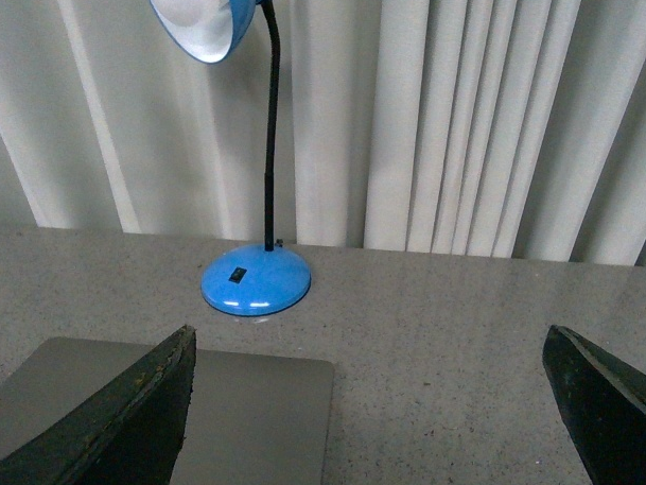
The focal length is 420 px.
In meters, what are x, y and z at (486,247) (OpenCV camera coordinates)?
(0.235, 0.008, 0.603)

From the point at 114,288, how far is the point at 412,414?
1.304 feet

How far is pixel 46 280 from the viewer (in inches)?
21.94

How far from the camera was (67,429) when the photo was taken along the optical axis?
0.211ft

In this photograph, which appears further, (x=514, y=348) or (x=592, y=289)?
(x=592, y=289)

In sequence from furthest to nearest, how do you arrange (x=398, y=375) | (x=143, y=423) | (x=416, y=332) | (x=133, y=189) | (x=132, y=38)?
(x=133, y=189)
(x=132, y=38)
(x=416, y=332)
(x=398, y=375)
(x=143, y=423)

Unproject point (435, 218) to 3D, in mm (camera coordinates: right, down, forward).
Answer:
(157, -34, 589)

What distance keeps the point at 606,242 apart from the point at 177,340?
657mm

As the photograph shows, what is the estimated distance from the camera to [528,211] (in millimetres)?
597

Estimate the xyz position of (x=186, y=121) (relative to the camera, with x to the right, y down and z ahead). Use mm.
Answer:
(-197, -174, 610)

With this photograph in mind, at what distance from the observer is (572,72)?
495 millimetres

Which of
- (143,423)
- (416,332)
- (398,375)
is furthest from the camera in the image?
(416,332)

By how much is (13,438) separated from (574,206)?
665mm

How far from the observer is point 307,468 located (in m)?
0.329

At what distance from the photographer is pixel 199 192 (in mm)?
658

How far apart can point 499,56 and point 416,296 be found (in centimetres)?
29.1

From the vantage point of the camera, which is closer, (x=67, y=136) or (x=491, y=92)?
(x=491, y=92)

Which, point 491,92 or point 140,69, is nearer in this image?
point 491,92

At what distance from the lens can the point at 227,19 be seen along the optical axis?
0.367 metres

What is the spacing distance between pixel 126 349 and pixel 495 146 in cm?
48.6

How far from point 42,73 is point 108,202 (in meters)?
0.197

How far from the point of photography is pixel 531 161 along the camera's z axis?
1.709 feet

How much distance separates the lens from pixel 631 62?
0.447 meters
